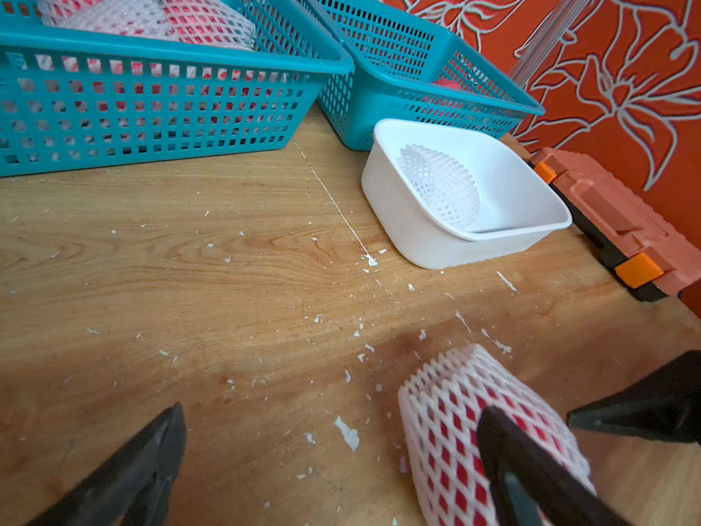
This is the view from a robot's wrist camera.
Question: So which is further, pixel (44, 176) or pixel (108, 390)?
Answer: pixel (44, 176)

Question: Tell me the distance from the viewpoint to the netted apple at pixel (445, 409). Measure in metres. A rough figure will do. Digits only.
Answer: 0.18

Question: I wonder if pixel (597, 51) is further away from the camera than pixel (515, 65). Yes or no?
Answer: no

